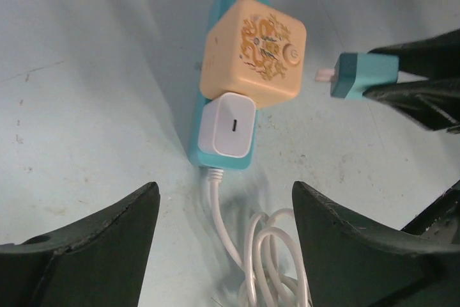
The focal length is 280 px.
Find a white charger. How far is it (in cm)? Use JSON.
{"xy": [229, 115], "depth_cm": 18.4}
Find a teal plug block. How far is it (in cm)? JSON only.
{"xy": [364, 70], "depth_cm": 21.4}
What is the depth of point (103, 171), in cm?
22.2
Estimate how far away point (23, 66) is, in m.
0.205
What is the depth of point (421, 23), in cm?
36.5
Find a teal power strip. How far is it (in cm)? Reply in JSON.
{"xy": [200, 159], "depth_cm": 21.9}
